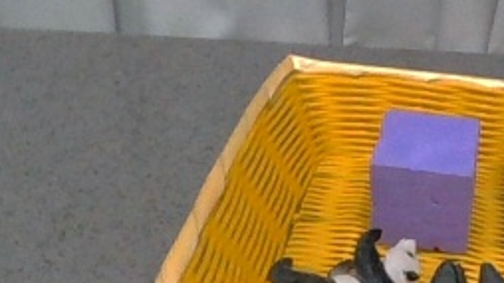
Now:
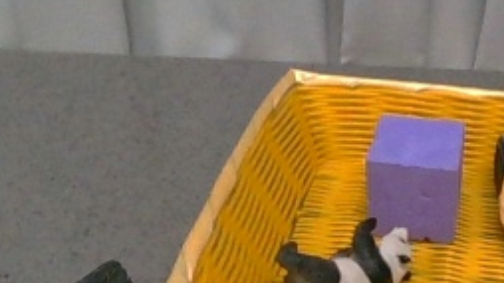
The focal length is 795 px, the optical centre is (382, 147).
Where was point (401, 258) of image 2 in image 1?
[408, 275]
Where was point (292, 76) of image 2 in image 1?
[290, 63]
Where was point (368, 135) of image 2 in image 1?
[372, 129]
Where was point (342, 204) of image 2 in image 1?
[343, 207]
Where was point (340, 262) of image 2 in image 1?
[340, 279]
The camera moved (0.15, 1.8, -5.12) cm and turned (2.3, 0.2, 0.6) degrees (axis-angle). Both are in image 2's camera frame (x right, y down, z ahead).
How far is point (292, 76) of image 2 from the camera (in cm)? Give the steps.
Match in image 1: (290, 63)
Lens distortion: small
Without the rotation = (290, 63) rotated by (-2.3, -0.2, -0.6) degrees = (287, 96)
Shift in y = 96 - 76 = 20 px
Pixels from centre = 96 - 147 = -51 px
Depth = (focal length * move down - pixels from centre * move ahead) / shift = (795 * 1.8 - (-51) * (-5.12)) / 20 = (1431 - 261.12) / 20 = 1169.88 / 20 = 58.5 cm
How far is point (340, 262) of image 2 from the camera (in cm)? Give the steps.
Match in image 1: (340, 279)
Lens distortion: small
Without the rotation = (340, 279) rotated by (-2.3, -0.2, -0.6) degrees = (338, 313)
Shift in y = 313 - 262 = 51 px
Pixels from centre = 313 - 147 = 166 px
Depth = (focal length * move down - pixels from centre * move ahead) / shift = (795 * 1.8 - 166 * (-5.12)) / 51 = (1431 - (-849.92)) / 51 = 2280.92 / 51 = 44.7 cm
